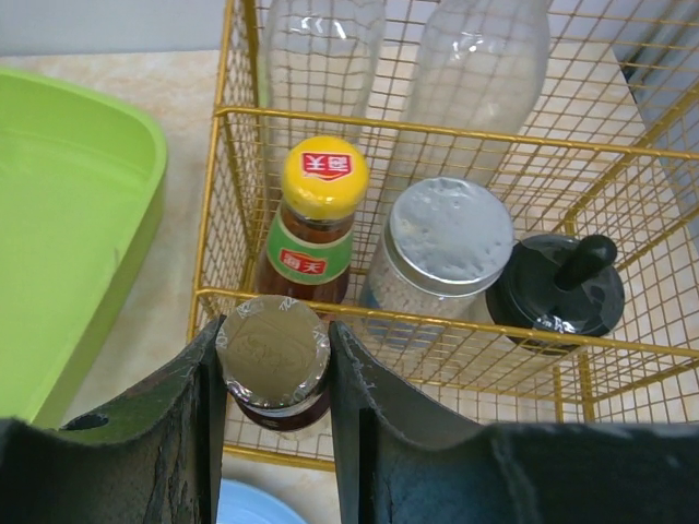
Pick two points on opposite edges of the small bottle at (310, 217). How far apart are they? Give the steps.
True size ≈ 3.2 cm
Edge pixels: (276, 211), (350, 225)
Size in the image = sqrt((350 - 276)^2 + (225 - 211)^2) = 75 px
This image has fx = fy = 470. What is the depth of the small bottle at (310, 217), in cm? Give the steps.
Distance = focal length * true size / size in the image = 470 * 3.2 / 75 = 20.1 cm
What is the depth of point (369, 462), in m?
0.075
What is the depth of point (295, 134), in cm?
24.2
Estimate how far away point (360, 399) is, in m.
0.086
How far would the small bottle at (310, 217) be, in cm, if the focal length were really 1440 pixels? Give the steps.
Distance = focal length * true size / size in the image = 1440 * 3.2 / 75 = 61.4 cm
